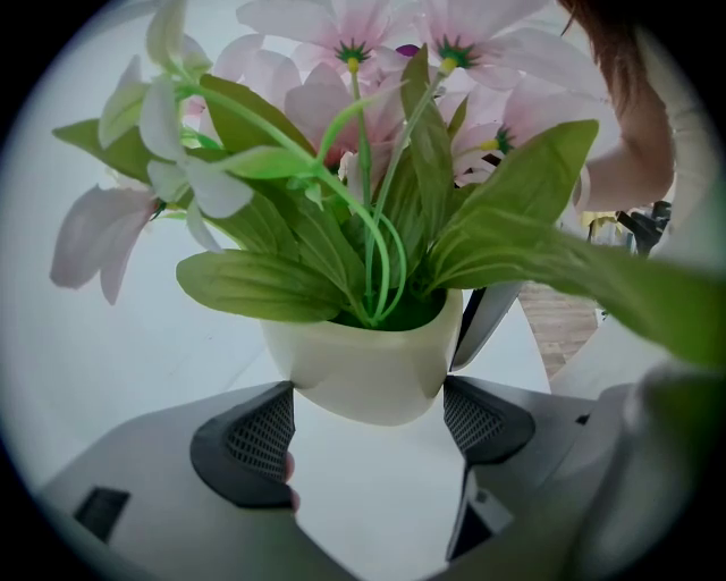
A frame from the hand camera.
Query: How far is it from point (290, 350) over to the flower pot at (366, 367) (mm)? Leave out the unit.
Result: 36
